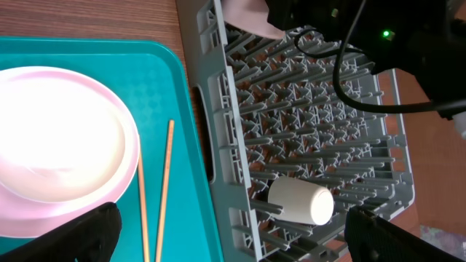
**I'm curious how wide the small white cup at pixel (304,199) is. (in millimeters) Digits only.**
65

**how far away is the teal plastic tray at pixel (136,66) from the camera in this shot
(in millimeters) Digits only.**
340

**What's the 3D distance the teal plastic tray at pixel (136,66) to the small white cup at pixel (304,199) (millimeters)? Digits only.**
315

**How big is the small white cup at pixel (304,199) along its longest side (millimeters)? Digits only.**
103

